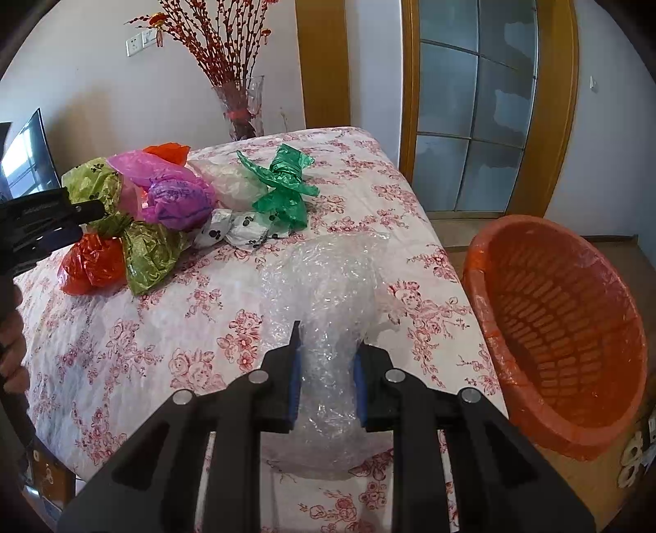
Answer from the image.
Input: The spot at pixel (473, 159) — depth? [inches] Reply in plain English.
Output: The distance from the camera to the spot at pixel (473, 159) is 47in.
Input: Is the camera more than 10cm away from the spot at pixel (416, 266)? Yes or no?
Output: Yes.
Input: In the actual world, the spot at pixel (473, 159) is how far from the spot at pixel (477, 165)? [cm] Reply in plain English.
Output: distance from the spot at pixel (473, 159) to the spot at pixel (477, 165) is roughly 6cm
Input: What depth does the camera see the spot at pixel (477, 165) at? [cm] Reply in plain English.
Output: The distance between the lens and the spot at pixel (477, 165) is 122cm.
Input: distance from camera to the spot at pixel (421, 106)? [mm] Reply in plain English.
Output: Relative to the camera, the spot at pixel (421, 106) sits at a depth of 1006mm.
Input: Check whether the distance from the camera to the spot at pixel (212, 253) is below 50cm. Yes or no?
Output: Yes.
